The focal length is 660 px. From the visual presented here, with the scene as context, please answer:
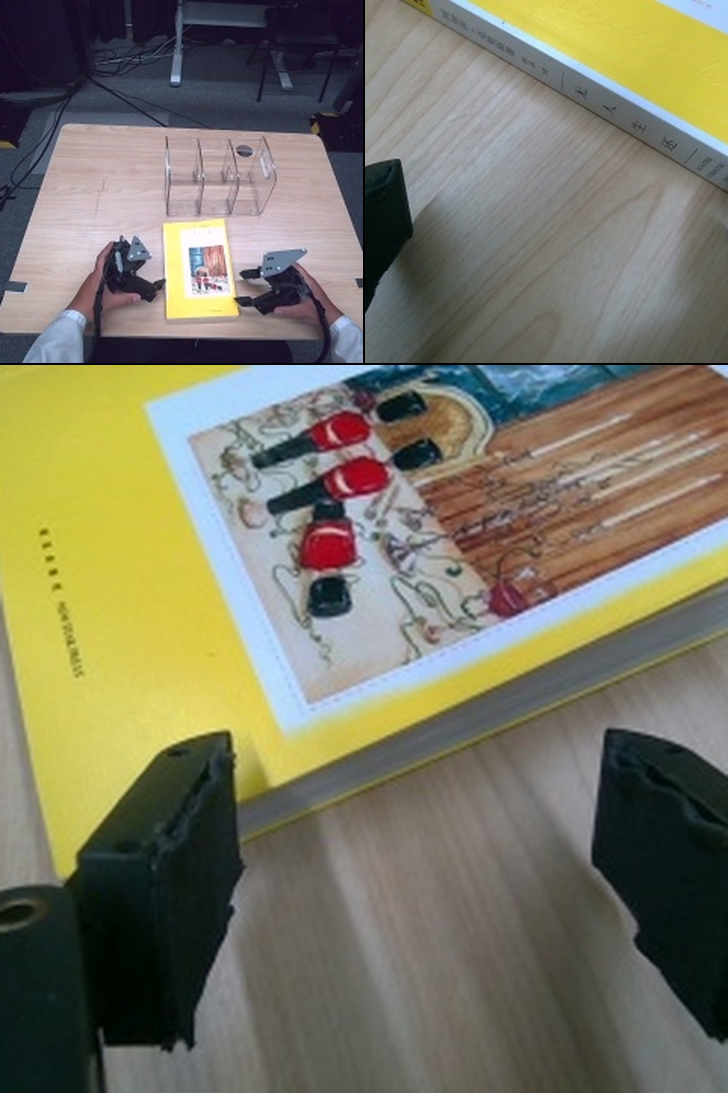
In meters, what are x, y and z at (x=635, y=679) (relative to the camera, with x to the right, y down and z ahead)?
(0.051, -0.009, 0.125)

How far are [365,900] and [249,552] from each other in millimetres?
75

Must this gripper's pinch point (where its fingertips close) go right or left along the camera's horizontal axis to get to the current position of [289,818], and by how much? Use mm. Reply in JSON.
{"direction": "left", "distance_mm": 21}

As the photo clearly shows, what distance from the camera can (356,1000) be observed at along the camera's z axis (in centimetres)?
10.2

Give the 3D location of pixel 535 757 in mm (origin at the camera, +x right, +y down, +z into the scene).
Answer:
(31, 5, 119)

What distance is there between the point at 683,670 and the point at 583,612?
0.071ft

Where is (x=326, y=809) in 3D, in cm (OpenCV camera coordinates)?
(-0.6, 1.4, 11.2)

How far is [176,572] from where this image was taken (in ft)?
0.447

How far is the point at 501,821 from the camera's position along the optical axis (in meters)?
0.114

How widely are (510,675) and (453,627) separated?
0.049ft

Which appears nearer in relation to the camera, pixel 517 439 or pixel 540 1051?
pixel 540 1051

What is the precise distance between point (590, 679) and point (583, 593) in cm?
1.8

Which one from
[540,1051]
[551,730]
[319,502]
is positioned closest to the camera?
[540,1051]

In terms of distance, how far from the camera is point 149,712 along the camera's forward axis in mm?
112

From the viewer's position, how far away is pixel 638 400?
15.2 cm

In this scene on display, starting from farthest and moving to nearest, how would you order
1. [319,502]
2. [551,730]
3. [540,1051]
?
1. [319,502]
2. [551,730]
3. [540,1051]

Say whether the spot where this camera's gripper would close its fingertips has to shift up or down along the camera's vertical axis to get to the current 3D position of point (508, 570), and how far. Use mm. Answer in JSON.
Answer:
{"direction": "up", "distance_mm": 36}

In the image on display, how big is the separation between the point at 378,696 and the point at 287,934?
0.041 meters

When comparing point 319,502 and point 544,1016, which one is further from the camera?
point 319,502

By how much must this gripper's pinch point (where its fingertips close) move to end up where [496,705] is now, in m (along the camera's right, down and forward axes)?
(0.016, -0.011, 0.007)

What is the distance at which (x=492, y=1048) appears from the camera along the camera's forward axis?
98 millimetres

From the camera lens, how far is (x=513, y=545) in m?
0.128

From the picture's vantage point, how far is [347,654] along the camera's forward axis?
11.6 centimetres

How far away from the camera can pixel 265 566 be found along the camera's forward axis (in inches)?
5.27

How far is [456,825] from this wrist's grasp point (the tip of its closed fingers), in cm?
1.3

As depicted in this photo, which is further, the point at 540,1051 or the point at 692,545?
the point at 692,545

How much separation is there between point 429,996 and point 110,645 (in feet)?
0.278
